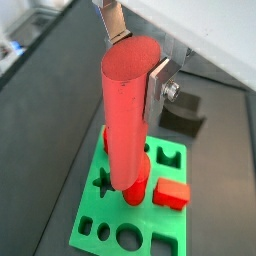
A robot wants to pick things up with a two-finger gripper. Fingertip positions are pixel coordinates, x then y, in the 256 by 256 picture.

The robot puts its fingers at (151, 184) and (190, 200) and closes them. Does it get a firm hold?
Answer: No

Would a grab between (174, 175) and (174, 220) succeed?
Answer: Yes

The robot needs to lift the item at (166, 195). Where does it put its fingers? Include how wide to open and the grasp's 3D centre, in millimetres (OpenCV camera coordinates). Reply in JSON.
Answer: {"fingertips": [[171, 177], [171, 216]], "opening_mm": 65, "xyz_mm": [99, 107, 332]}

